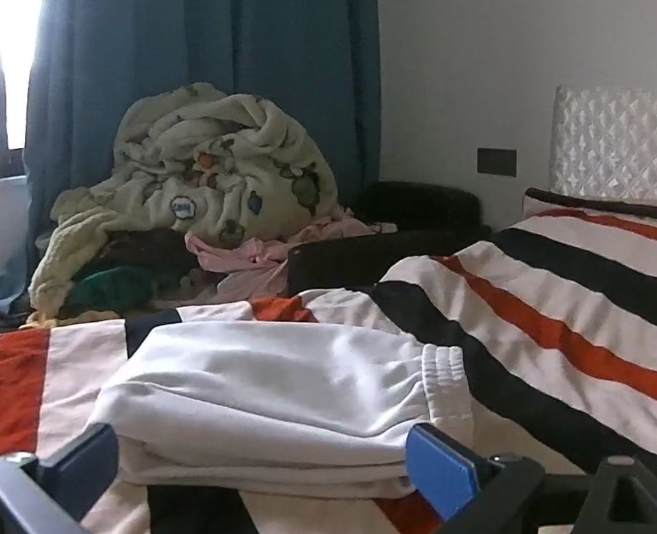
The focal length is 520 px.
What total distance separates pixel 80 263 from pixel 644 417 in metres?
1.504

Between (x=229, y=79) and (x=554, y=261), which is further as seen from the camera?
(x=229, y=79)

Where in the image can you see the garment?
[290, 406]

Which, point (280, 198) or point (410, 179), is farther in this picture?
point (410, 179)

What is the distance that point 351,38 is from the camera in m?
2.206

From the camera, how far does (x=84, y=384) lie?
647 millimetres

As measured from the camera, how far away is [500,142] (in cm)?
174.0

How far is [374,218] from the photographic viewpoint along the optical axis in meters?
2.171

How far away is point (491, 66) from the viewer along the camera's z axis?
171.0 cm

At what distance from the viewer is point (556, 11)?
4.607 ft

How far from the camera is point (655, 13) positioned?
109.8 centimetres

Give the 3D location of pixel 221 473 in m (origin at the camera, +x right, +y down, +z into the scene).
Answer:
(-0.097, 0.192, 0.449)

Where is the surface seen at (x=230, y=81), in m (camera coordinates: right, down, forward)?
(-0.390, -0.779, 2.043)

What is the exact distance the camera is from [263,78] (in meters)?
2.100

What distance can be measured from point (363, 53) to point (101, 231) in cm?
141.4

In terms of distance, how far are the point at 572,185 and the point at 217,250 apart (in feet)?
3.576

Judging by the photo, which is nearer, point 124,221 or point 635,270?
point 635,270

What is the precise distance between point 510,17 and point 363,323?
135.5 cm
